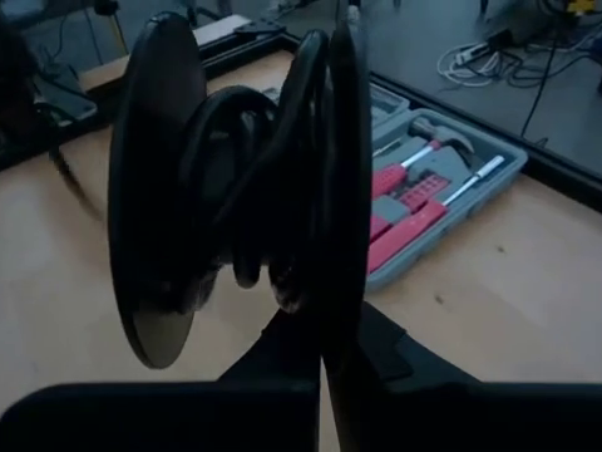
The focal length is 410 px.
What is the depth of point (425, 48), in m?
2.283
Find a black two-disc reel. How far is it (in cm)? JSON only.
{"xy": [242, 170], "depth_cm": 9.3}
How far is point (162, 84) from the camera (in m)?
0.095
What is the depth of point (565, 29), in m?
2.093
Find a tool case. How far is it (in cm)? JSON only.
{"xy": [439, 173], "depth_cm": 36.1}
